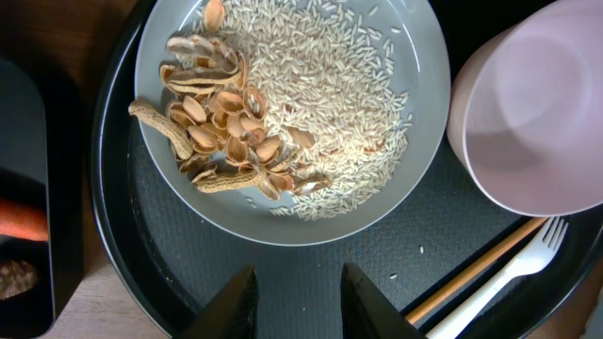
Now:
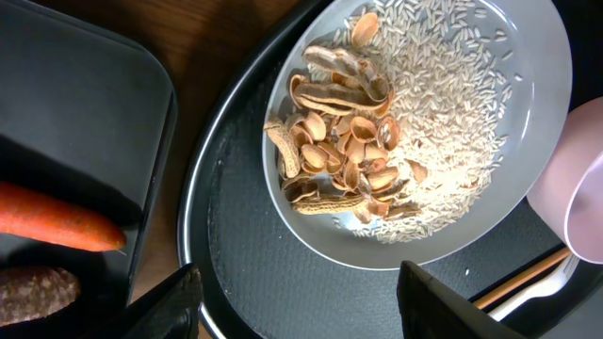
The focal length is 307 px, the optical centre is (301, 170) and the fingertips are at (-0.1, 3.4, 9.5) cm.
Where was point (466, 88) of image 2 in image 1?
[336, 48]
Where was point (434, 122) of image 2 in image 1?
[300, 85]
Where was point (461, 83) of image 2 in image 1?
[327, 45]
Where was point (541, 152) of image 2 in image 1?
[440, 101]
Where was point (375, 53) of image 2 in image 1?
[231, 33]
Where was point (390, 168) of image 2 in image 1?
[272, 137]
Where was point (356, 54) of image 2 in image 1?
[212, 37]
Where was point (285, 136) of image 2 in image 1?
[156, 118]
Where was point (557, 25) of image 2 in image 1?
out of view
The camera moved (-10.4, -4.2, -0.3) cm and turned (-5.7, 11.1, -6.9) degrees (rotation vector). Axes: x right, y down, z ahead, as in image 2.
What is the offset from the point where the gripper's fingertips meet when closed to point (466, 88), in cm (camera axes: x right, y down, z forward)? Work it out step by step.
In image 1: (336, 48)
Lens distortion: small
With the camera's turn undone = (336, 48) rotated by (5.7, -11.1, 6.9) degrees = (294, 14)
Shift in x = 294 - 466 = -172 px
Pixels from centre = 294 - 301 = -7 px
Depth = (focal length × move right - pixels from centre × move ahead) / shift = (307 × (-10.4) - (-7) × (-0.3)) / (-172) = (-3192.8 - 2.1) / (-172) = -3194.9 / (-172) = 18.6 cm
Right of the camera ≈ 10.2 cm
Down from the camera ≈ -5.0 cm
Offset = (right, down, depth) - fingertips = (10.2, -5.0, 18.6) - (-0.1, 3.4, 9.5) = (10.3, -8.4, 9.1) cm
Between the fingers? no
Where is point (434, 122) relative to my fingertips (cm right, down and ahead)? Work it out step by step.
In image 1: (300, 85)
Lens distortion: small
With the camera's turn undone = (300, 85) rotated by (5.7, -11.1, 6.9) degrees = (252, 46)
Shift in x = 252 - 434 = -182 px
Pixels from centre = 252 - 301 = -49 px
Depth = (focal length × move right - pixels from centre × move ahead) / shift = (307 × (-10.4) - (-49) × (-0.3)) / (-182) = (-3192.8 - 14.7) / (-182) = -3207.5 / (-182) = 17.6 cm
Right of the camera = (x - centre x) × depth / focal length = (434 - 301) × 17.6 / 307 = 7.6 cm
Down from the camera = (y - centre y) × depth / focal length = (122 - 170) × 17.6 / 307 = -2.8 cm
Offset = (right, down, depth) - fingertips = (7.6, -2.8, 17.6) - (-0.1, 3.4, 9.5) = (7.7, -6.2, 8.1) cm
Between the fingers? no
